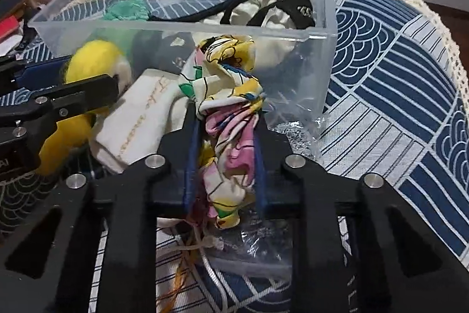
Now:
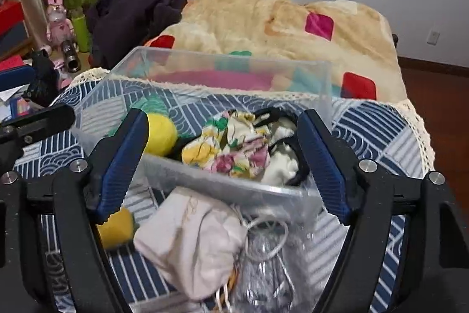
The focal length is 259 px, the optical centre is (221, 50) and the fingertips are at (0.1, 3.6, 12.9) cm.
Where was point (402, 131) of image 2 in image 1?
[417, 17]
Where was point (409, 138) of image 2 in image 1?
[426, 24]
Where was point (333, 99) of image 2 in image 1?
out of view
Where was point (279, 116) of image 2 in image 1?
out of view
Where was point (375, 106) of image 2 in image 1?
out of view
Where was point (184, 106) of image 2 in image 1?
[167, 6]
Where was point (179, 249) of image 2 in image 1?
[139, 137]
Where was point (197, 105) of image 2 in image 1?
[181, 4]
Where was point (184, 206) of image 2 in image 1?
[152, 87]
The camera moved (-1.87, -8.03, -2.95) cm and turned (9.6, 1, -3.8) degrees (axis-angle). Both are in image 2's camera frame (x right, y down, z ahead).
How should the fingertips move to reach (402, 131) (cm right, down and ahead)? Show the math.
Match in image 1: (417, 17)
Lens distortion: too large to triangulate
Depth ≈ 23.4 cm
Right of the camera ≈ 20.9 cm
Down from the camera ≈ 9.3 cm
From the fingertips = (right, down, depth) - fingertips = (20.9, 9.3, 23.4) - (0.1, 3.6, 12.9) = (20.8, 5.7, 10.5) cm
If I closed now, would that point be between the fingertips? no
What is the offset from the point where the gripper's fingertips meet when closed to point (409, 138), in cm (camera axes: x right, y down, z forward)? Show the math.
Match in image 1: (426, 24)
Lens distortion: too large to triangulate
Depth ≈ 22.5 cm
Right of the camera ≈ 21.6 cm
Down from the camera ≈ 10.0 cm
From the fingertips = (right, down, depth) - fingertips = (21.6, 10.0, 22.5) - (0.1, 3.6, 12.9) = (21.5, 6.4, 9.6) cm
If I closed now, would that point be between the fingertips? no
